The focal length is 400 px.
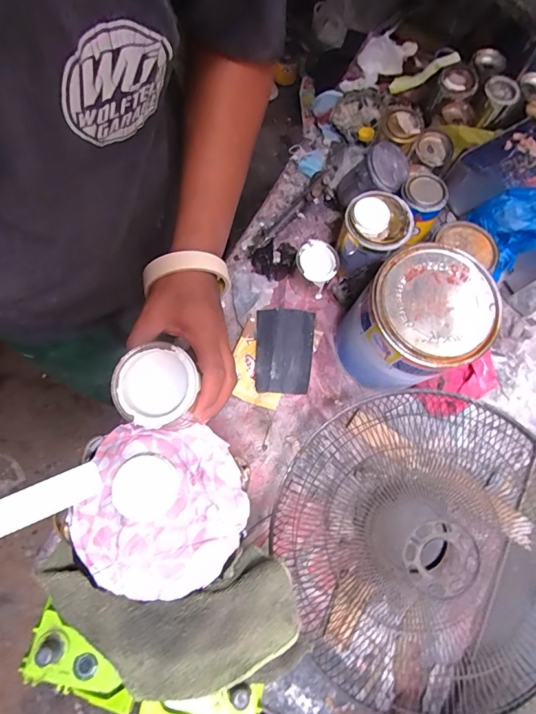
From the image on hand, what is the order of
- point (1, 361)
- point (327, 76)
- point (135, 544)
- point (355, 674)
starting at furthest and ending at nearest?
1. point (327, 76)
2. point (1, 361)
3. point (355, 674)
4. point (135, 544)

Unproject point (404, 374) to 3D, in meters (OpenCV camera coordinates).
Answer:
(0.182, 0.023, 0.533)

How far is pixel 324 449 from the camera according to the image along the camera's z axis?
0.644m

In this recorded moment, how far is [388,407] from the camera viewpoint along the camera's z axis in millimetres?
637

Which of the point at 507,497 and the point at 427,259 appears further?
the point at 507,497

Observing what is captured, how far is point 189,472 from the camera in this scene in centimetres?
38.3

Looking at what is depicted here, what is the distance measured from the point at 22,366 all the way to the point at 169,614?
1306 mm

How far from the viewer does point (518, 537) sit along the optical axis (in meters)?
0.598

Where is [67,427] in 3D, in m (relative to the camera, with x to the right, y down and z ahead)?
(-0.660, 0.233, 1.315)

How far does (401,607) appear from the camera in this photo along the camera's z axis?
0.585 m

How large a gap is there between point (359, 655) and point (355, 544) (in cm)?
14.6

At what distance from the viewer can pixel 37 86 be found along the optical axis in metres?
0.229

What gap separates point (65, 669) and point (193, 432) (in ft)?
0.812

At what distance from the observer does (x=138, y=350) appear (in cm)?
34.9

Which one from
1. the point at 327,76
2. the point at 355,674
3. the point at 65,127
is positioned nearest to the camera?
the point at 65,127

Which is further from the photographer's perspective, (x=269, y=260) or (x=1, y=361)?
(x=1, y=361)

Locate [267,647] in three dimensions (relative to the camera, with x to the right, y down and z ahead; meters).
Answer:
(0.000, 0.283, 0.390)

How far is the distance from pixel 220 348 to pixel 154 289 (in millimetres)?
84

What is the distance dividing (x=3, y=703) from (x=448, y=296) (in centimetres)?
154.1

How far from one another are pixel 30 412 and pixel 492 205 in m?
1.431

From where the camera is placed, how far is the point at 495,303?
496mm

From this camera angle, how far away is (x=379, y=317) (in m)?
0.486

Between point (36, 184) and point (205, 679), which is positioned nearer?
point (36, 184)
